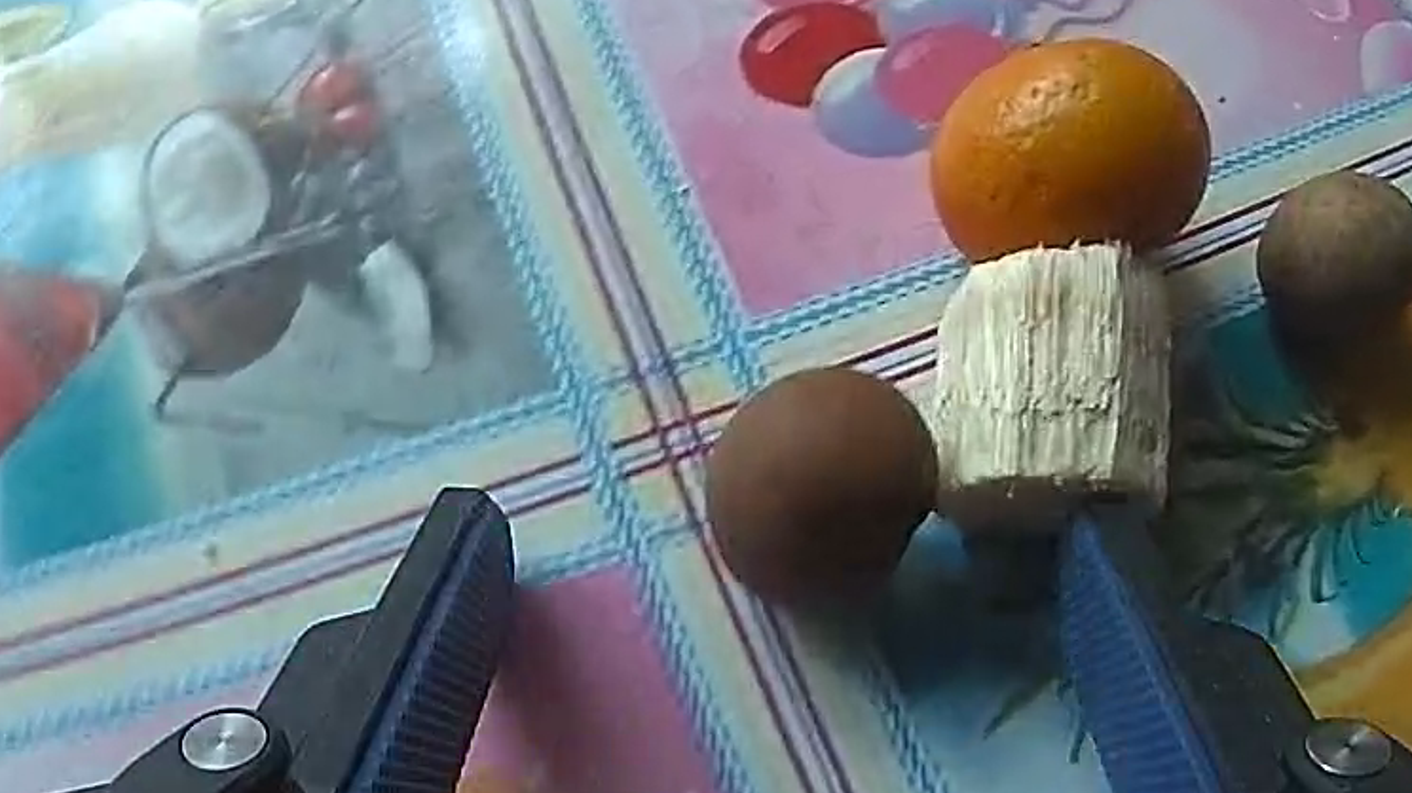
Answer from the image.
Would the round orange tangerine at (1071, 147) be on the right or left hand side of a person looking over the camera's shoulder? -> right
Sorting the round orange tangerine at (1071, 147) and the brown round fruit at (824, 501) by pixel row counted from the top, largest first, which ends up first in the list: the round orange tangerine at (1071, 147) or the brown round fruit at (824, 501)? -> the brown round fruit
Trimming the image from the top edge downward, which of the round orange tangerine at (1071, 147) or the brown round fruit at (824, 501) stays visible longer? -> the brown round fruit
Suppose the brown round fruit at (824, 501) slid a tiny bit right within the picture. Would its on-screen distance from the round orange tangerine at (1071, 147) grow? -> no
